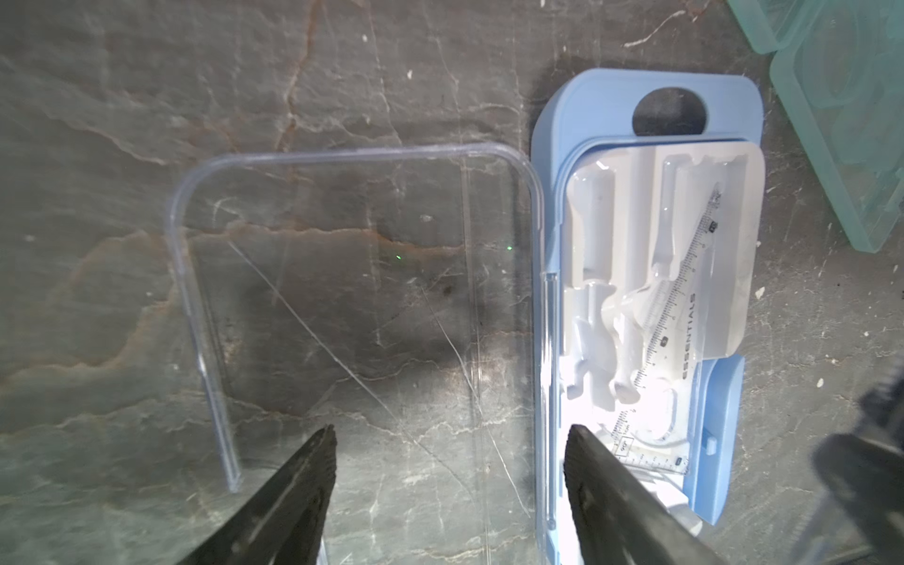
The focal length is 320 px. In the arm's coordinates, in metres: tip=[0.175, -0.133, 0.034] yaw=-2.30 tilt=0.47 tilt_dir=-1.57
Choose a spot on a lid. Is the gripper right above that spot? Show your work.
Lid: pixel (353, 262)
Spot straight below the gripper: (428, 407)
Gap right in the image: about -0.024 m
Gap up in the image: about 0.052 m
Image right, in the arm's axes = (cos(yaw), sin(yaw)) = (cos(-2.30), sin(-2.30)) = (-0.666, -0.746)
Image up, in the arm's axes = (-sin(yaw), cos(yaw)) = (0.746, -0.666)
Move = gap right * image right + gap up * image up = -0.024 * (-0.666, -0.746) + 0.052 * (0.746, -0.666) = (0.055, -0.017) m
Target = tip + move = (0.175, -0.133) + (0.055, -0.017) = (0.230, -0.150) m
Length of the move = sqrt(0.055^2 + (-0.017)^2) = 0.058 m
Lined up (within 0.02 m)? 0.058 >= 0.02, so no
